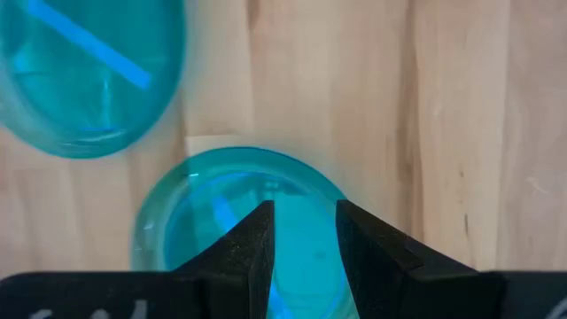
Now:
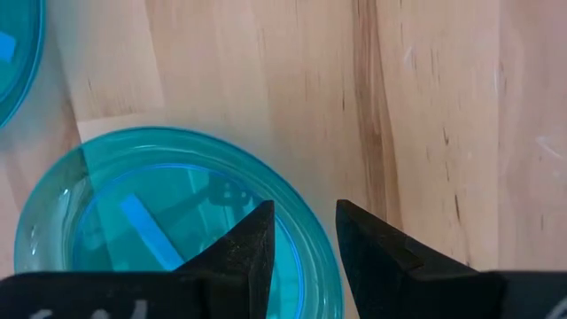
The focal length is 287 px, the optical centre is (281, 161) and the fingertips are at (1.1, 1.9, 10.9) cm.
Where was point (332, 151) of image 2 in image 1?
[376, 172]
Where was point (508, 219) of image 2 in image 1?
[505, 235]
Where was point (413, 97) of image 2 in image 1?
[439, 141]
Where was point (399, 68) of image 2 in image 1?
[430, 119]
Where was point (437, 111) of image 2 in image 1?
[456, 152]
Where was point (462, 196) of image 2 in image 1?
[471, 216]
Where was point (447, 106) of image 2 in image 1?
[464, 149]
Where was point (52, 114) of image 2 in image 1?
[168, 131]
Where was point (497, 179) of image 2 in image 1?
[498, 206]
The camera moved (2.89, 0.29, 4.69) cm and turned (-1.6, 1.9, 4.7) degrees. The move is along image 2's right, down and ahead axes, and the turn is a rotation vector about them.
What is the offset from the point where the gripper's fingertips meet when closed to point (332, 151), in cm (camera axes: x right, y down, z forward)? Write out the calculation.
Same point in image 1: (376, 172)
Lens distortion: small
Corrected for the turn = (376, 172) rotated by (1.6, -1.9, -4.7) degrees = (366, 157)
Disparity in x = 366 − 332 = 34 px
Pixels from centre = 366 − 281 = 85 px
Depth = (focal length × move right − pixels from centre × move ahead) ÷ disparity = (287 × 2.89 − 85 × 4.69) ÷ 34 = (829.43 − 398.65) ÷ 34 = 430.78 ÷ 34 = 12.7 cm
Right of the camera = (x − centre x) × depth ÷ focal length = (332 − 281) × 12.7 ÷ 287 = 2.3 cm
Down from the camera = (y − centre y) × depth ÷ focal length = (151 − 161) × 12.7 ÷ 287 = -0.4 cm
From the fingertips = (right, down, depth) − fingertips = (2.3, -0.4, 12.7) − (1.1, 1.9, 10.9) = (1.2, -2.3, 1.8) cm
Between the fingers? no
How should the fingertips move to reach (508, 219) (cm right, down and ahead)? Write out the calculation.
Same point in image 1: (505, 235)
Lens distortion: small
Corrected for the turn = (505, 235) rotated by (1.6, -1.9, -4.7) degrees = (494, 207)
Disparity in x = 494 − 508 = -14 px
Pixels from centre = 494 − 281 = 213 px
Depth = (focal length × move right − pixels from centre × move ahead) ÷ disparity = (287 × 2.89 − 213 × 4.69) ÷ (-14) = (829.43 − 998.97) ÷ (-14) = -169.54 ÷ (-14) = 12.1 cm
Right of the camera ≈ 9.8 cm
Down from the camera ≈ 2.5 cm
From the fingertips = (right, down, depth) − fingertips = (9.8, 2.5, 12.1) − (1.1, 1.9, 10.9) = (8.7, 0.6, 1.2) cm
Between the fingers? no
